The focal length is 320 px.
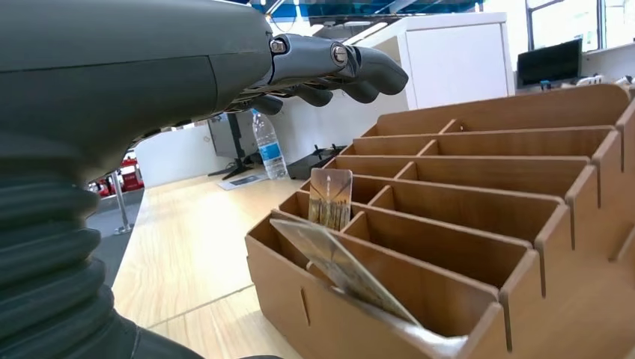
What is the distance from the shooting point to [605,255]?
0.462ft

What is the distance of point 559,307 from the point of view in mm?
125

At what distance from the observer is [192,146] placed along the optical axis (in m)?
1.361

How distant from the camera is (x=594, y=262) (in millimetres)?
137

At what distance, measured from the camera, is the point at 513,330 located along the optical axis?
11.0cm
